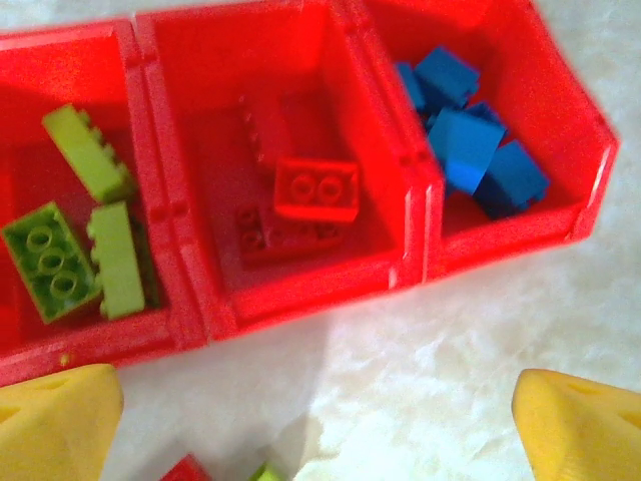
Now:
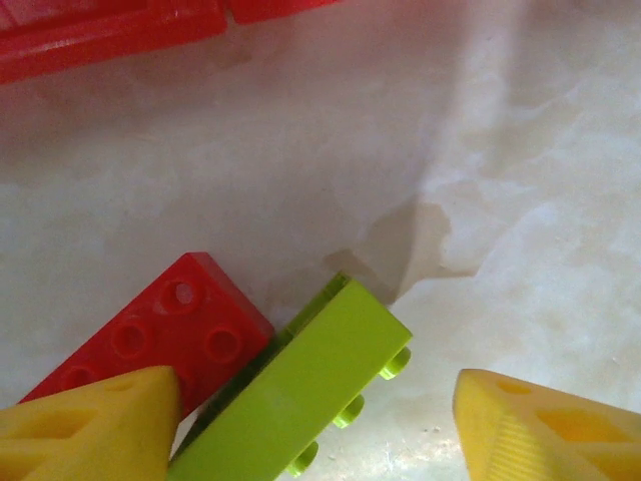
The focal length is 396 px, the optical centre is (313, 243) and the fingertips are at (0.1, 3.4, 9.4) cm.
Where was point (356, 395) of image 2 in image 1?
out of view
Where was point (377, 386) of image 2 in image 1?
out of view
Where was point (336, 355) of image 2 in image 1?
out of view
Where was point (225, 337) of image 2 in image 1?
out of view
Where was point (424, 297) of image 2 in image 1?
[310, 471]
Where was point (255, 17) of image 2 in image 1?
[223, 336]
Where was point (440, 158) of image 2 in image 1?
[317, 391]
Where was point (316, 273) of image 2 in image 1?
[252, 460]
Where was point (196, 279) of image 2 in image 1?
[189, 472]
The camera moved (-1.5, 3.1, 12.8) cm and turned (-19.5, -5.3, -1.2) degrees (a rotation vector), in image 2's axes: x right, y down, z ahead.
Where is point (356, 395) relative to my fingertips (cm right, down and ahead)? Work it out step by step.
Same point in image 1: out of view, so can't triangulate
Estimated depth ≈ 8.7 cm
Right of the camera = (x - centre x) * depth / focal length = (356 - 313) * 8.7 / 396 = 0.9 cm
Down from the camera = (y - centre y) * depth / focal length = (395 - 243) * 8.7 / 396 = 3.3 cm
Offset = (right, down, depth) - fingertips = (0.9, 3.3, 8.7) - (0.1, 3.4, 9.4) = (0.8, -0.1, -0.7) cm
Is that point where the fingertips would close? yes
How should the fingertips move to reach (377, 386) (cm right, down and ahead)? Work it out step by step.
Same point in image 1: out of view, so can't triangulate
Estimated depth ≈ 11.9 cm
Right of the camera = (x - centre x) * depth / focal length = (377 - 313) * 11.9 / 396 = 1.9 cm
Down from the camera = (y - centre y) * depth / focal length = (386 - 243) * 11.9 / 396 = 4.3 cm
Offset = (right, down, depth) - fingertips = (1.9, 4.3, 11.9) - (0.1, 3.4, 9.4) = (1.8, 0.9, 2.5) cm
Is that point where the fingertips would close? no
